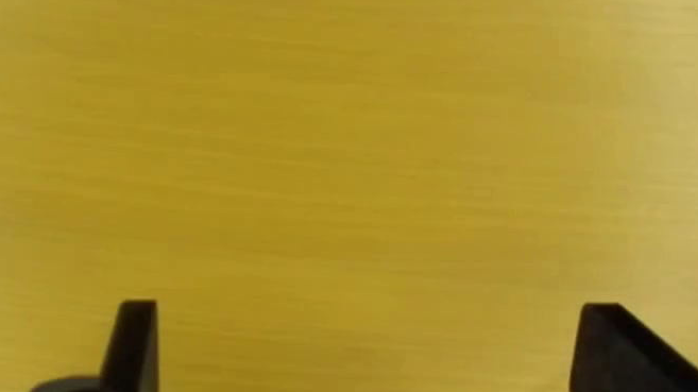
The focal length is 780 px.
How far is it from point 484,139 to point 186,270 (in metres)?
0.184

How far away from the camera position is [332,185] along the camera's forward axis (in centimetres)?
44.6

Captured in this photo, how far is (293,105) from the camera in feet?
1.422

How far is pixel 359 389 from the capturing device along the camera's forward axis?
1.569ft

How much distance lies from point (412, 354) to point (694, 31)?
231mm

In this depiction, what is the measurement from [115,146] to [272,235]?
4.08 inches

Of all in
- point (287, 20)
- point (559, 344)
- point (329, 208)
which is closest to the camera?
point (287, 20)

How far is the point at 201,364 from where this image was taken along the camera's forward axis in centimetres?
46.3

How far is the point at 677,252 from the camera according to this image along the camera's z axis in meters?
0.478

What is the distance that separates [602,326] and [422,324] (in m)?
0.319

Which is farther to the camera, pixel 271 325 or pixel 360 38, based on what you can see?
pixel 271 325

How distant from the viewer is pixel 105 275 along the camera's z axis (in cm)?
44.3

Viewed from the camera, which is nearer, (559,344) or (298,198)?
(298,198)

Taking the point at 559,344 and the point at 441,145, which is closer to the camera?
the point at 441,145

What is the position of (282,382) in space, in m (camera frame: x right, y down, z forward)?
(-0.041, 0.114, 0.472)

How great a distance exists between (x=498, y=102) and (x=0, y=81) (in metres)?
0.275

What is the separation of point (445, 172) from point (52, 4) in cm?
23.5

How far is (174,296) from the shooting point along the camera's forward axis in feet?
1.481

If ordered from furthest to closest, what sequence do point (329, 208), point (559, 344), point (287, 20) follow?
1. point (559, 344)
2. point (329, 208)
3. point (287, 20)

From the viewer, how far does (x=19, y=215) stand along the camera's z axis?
430mm

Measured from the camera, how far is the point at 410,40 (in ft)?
1.418

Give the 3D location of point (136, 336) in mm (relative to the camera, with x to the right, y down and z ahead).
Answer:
(-37, 25, 133)

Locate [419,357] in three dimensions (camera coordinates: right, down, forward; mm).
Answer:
(41, 97, 477)
